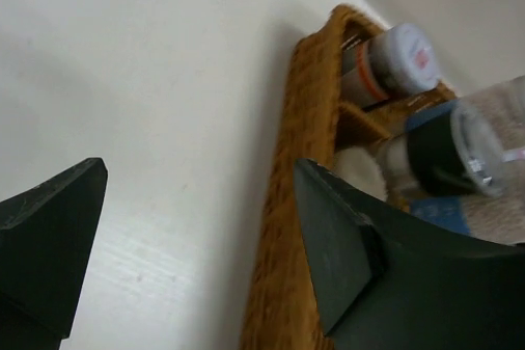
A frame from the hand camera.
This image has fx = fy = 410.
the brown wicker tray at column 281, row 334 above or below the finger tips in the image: below
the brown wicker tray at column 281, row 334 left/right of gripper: right
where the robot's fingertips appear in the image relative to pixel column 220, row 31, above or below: below
